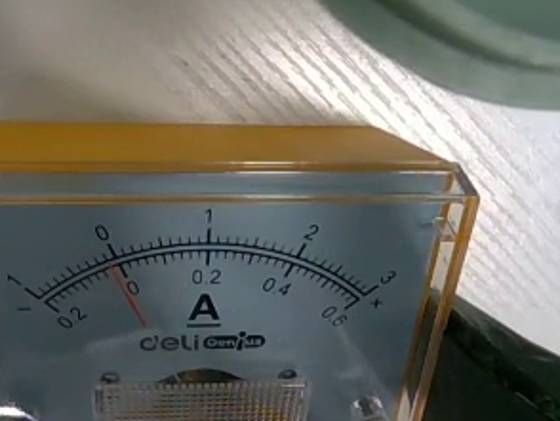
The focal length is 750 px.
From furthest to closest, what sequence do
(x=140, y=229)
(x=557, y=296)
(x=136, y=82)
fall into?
(x=557, y=296) > (x=136, y=82) > (x=140, y=229)

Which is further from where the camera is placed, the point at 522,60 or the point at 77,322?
the point at 522,60

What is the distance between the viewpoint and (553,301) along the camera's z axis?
0.580 ft

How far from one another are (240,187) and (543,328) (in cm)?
10.2

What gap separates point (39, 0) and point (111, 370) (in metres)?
0.072

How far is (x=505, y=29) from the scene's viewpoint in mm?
156

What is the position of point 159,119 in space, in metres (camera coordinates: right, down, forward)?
(-0.024, -0.018, 0.149)

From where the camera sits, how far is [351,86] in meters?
0.155

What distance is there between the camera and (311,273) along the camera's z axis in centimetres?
11.3

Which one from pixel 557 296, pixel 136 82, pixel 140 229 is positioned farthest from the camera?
pixel 557 296

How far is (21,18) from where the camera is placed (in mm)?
139

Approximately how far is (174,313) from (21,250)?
0.024 metres

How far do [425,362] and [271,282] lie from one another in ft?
0.107

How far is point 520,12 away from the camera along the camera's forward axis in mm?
157

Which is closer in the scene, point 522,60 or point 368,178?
point 368,178

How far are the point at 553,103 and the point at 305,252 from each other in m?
0.082

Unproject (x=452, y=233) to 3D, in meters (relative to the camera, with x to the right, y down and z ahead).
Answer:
(0.026, 0.003, 0.115)

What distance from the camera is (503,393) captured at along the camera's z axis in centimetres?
10.1

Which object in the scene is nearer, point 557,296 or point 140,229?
point 140,229

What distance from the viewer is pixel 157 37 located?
0.145m

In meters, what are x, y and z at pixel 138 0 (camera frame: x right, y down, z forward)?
(-0.028, -0.041, 0.143)

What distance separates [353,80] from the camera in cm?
15.5

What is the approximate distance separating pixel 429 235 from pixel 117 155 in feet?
0.157
